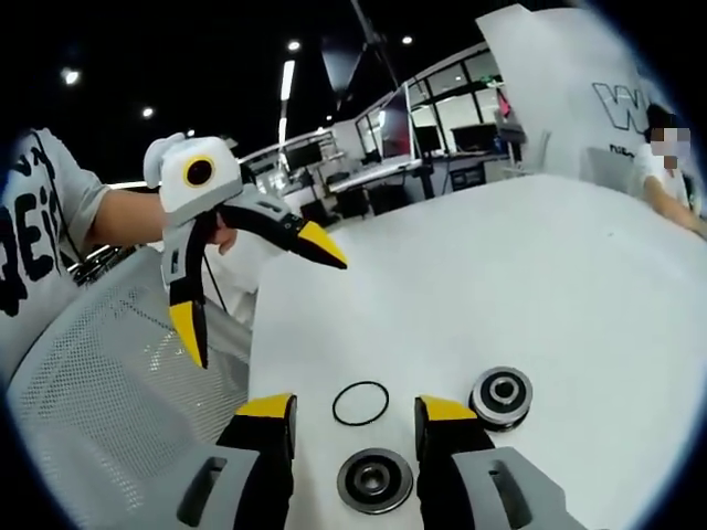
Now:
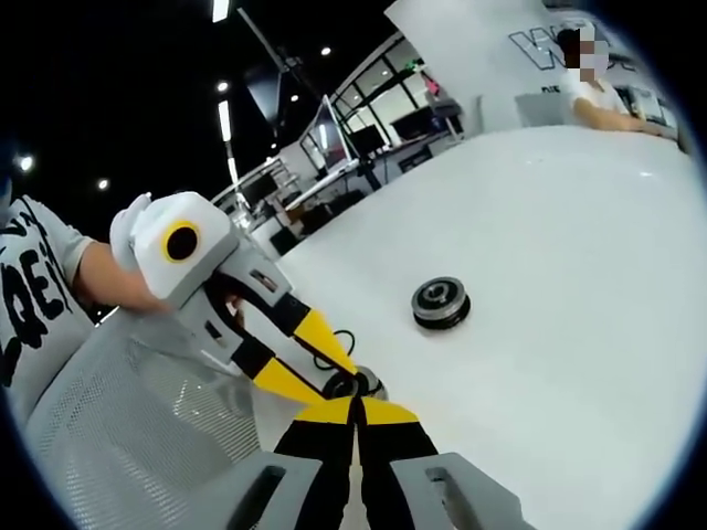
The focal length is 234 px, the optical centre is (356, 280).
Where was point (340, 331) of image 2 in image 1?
[372, 383]
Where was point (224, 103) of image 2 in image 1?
[291, 62]
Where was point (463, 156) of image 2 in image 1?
[530, 192]
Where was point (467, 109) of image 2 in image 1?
[533, 141]
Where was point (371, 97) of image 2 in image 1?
[438, 98]
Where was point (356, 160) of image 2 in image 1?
[418, 161]
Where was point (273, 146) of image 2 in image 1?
[328, 117]
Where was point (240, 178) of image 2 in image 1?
[287, 139]
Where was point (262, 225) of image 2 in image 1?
[296, 192]
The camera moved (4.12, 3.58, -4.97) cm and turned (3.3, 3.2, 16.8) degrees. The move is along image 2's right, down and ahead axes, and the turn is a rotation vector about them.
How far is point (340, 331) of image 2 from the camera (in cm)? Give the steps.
In image 1: (372, 383)
Lens distortion: too large to triangulate
Depth by eye ≈ 21.4 cm
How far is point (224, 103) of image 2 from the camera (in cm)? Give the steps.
In image 1: (291, 62)
Lens distortion: too large to triangulate
Depth by eye ≈ 166.3 cm
